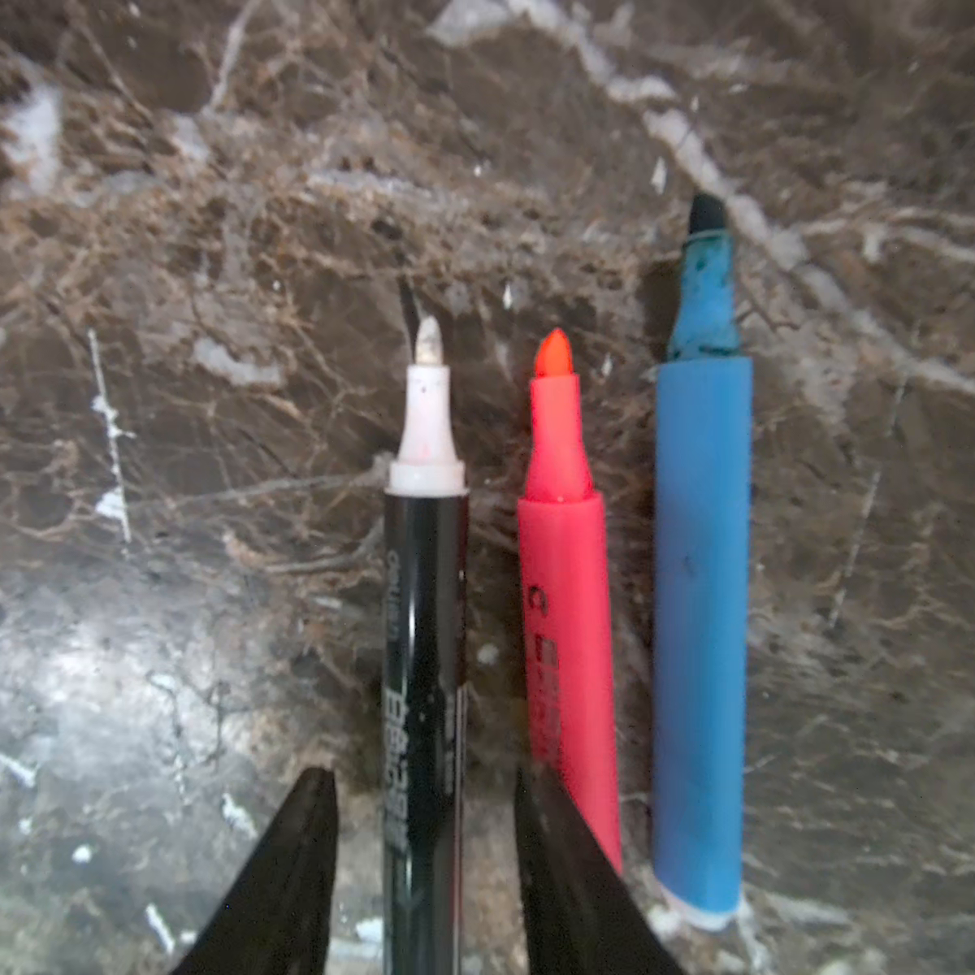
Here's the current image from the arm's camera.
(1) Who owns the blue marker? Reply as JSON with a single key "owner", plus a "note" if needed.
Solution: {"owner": null, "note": "can't tell from the photo"}
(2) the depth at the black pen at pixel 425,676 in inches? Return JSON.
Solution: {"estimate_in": 3.4}
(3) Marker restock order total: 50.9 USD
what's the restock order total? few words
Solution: 50.9 USD
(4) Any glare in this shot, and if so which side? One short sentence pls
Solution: Yes, there's a bright reflection on the surface at the lower left.
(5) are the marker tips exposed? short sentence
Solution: Yes, all three markers have their tips showing.
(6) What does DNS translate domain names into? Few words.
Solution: IP addresses
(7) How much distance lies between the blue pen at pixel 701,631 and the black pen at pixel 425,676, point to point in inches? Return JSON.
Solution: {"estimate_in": 1.9}
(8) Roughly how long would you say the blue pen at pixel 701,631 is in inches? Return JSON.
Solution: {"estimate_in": 4.8}
